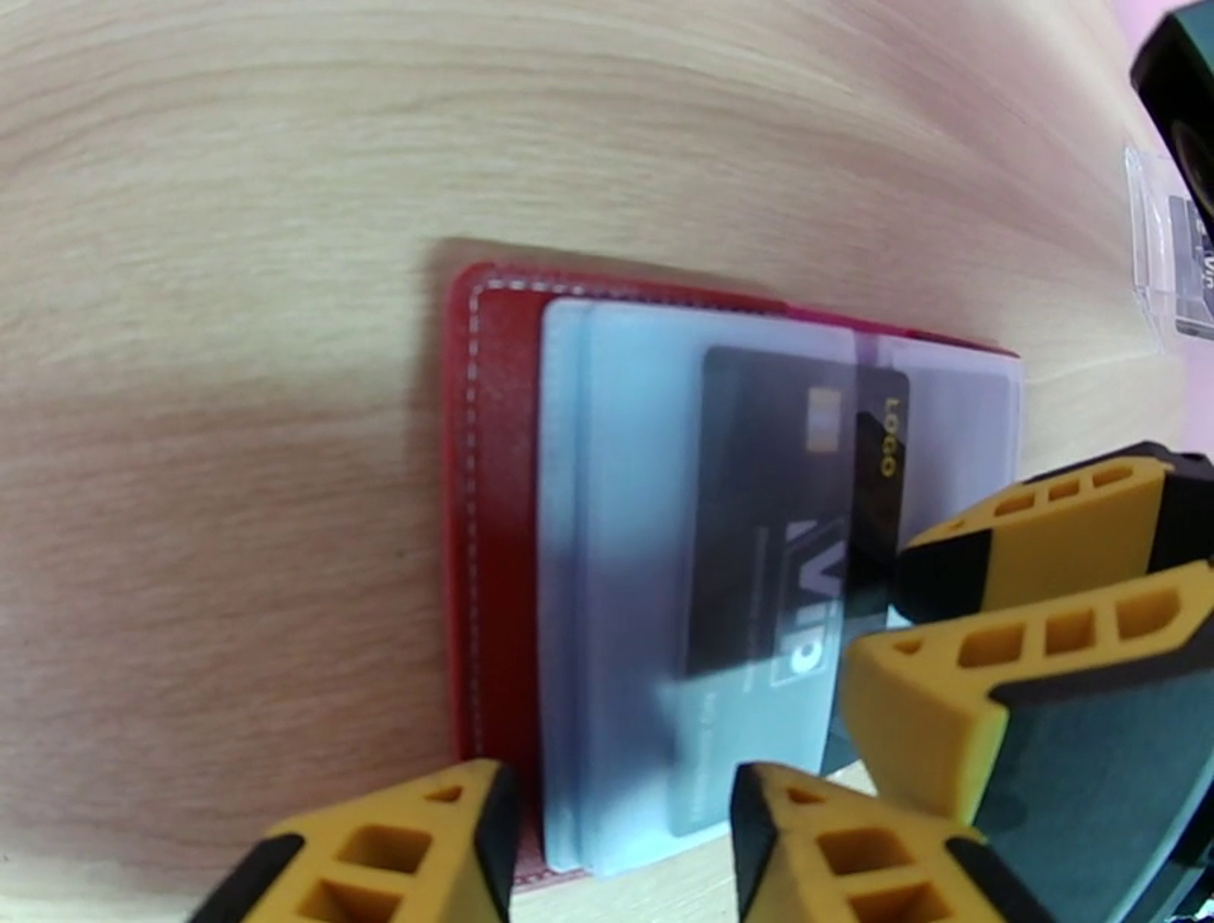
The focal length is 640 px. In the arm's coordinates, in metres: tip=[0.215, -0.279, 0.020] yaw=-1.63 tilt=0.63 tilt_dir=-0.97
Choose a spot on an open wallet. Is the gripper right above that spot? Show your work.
Open wallet: pixel (487, 530)
Going straight down, the gripper lands at: (610, 773)
Gap right in the picture ≈ -0.016 m
Gap up in the picture ≈ 0.041 m
Picture right, in the arm's axes = (cos(yaw), sin(yaw)) = (cos(-1.63), sin(-1.63)) = (-0.059, -0.998)
Picture up, in the arm's axes = (-sin(yaw), cos(yaw)) = (0.998, -0.059)
Move = gap right × picture right + gap up × picture up = -0.016 × (-0.059, -0.998) + 0.041 × (0.998, -0.059) = (0.042, 0.014) m
New position = tip + move = (0.215, -0.279) + (0.042, 0.014) = (0.257, -0.265) m
Length of the move = √(0.042² + 0.014²) = 0.044 m
Lined up (within 0.02 m)? 0.044 ≥ 0.02, so no
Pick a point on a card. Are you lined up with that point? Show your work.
Card: pixel (774, 500)
Going straight down, the gripper lands at: (610, 773)
Gap right in the picture ≈ 0.030 m
Gap up in the picture ≈ 0.043 m
Picture right, in the arm's axes = (cos(yaw), sin(yaw)) = (cos(-1.63), sin(-1.63)) = (-0.059, -0.998)
Picture up, in the arm's axes = (-sin(yaw), cos(yaw)) = (0.998, -0.059)
Move = gap right × picture right + gap up × picture up = 0.030 × (-0.059, -0.998) + 0.043 × (0.998, -0.059) = (0.041, -0.032) m
New position = tip + move = (0.215, -0.279) + (0.041, -0.032) = (0.256, -0.311) m
Length of the move = √(0.041² + (-0.032)²) = 0.052 m
Lined up (within 0.02 m)? 0.052 ≥ 0.02, so no
